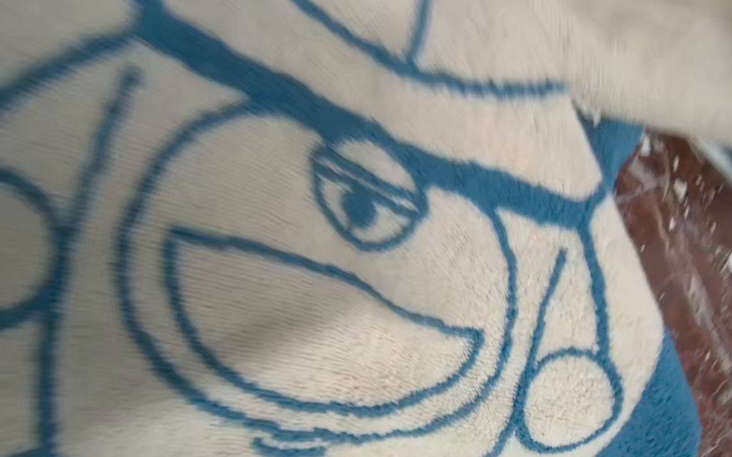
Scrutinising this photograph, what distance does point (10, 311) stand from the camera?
0.428 feet

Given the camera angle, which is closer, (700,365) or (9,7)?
(9,7)

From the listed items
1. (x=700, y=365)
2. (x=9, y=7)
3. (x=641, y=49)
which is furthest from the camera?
(x=700, y=365)

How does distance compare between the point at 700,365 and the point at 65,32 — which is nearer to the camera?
the point at 65,32

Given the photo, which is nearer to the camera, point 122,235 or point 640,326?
point 122,235

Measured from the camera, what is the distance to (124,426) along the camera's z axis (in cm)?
13.9

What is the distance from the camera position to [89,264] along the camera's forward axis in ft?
0.439

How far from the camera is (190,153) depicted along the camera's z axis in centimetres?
13.7

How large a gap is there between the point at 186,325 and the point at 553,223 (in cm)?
13.0

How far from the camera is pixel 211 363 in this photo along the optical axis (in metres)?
0.143

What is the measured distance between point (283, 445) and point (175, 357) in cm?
4.5

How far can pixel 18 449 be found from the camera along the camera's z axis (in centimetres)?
13.3

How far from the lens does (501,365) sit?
158 millimetres

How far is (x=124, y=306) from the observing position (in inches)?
5.37

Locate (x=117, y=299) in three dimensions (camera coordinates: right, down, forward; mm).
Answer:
(-71, 20, 136)

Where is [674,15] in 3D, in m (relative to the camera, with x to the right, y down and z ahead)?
(0.121, -0.078, 0.157)

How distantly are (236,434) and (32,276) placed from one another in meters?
0.072

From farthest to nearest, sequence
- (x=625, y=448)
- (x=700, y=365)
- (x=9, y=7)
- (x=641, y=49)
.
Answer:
(x=700, y=365)
(x=625, y=448)
(x=641, y=49)
(x=9, y=7)

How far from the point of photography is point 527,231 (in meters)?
0.154

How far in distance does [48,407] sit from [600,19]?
215 mm

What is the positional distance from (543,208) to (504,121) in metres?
0.033

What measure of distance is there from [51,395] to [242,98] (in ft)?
0.321

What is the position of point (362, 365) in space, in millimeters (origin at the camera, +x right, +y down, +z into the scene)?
(0, 46, 154)
